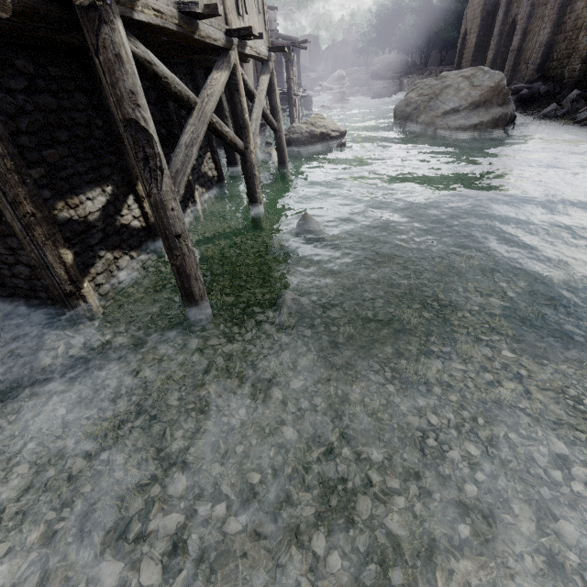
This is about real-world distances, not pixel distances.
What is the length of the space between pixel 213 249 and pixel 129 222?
212cm

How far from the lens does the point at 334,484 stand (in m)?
3.31

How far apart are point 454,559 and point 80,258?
6.86 m

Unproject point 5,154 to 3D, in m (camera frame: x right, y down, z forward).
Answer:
(-4.12, -1.99, 4.21)

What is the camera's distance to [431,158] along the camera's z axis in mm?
15062

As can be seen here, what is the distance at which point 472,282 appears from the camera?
6.39m

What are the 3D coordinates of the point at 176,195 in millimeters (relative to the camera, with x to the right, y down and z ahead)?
(-1802, -1505, 4523)

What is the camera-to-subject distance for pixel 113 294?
6258 mm

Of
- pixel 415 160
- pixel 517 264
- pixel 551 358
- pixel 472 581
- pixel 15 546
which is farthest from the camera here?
pixel 415 160

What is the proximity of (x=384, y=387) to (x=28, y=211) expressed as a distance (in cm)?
609

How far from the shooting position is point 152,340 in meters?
5.27

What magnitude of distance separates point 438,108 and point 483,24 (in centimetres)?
2489

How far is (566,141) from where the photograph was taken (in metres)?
13.8

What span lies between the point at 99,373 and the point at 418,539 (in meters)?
4.81

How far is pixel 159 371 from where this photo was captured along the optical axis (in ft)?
15.4

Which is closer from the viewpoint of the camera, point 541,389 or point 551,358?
point 541,389

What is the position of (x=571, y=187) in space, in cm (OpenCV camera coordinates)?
(955, -363, 1007)

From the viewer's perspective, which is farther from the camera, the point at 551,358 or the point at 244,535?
the point at 551,358

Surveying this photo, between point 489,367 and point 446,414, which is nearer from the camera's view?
point 446,414

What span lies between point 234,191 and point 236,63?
16.1 ft

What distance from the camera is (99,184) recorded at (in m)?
5.89

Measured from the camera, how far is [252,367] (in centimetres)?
473

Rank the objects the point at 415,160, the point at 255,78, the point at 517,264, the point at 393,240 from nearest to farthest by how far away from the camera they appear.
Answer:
the point at 517,264, the point at 393,240, the point at 415,160, the point at 255,78
